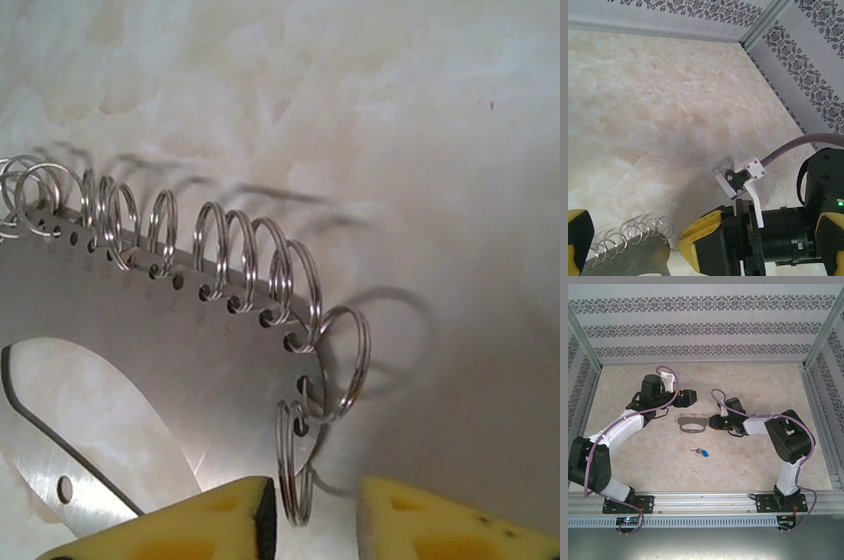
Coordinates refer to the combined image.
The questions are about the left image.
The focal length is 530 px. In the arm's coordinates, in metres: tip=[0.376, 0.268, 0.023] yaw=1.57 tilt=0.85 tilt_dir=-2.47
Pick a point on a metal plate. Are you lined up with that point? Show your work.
Metal plate: pixel (192, 365)
Going straight down, the gripper lands at: (346, 493)
Gap right in the image ≈ -0.043 m
Gap up in the image ≈ 0.026 m
Image right, in the arm's axes = (cos(yaw), sin(yaw)) = (cos(1.57), sin(1.57)) = (0.001, 1.000)
Image up, in the arm's axes = (-sin(yaw), cos(yaw)) = (-1.000, 0.001)
Move = gap right × image right + gap up × image up = -0.043 × (0.001, 1.000) + 0.026 × (-1.000, 0.001) = (-0.026, -0.043) m
New position = tip + move = (0.376, 0.268) + (-0.026, -0.043) = (0.350, 0.225) m
Distance to move = √((-0.026)² + (-0.043)²) = 0.050 m
Lined up (within 0.02 m)? 0.050 ≥ 0.02, so no
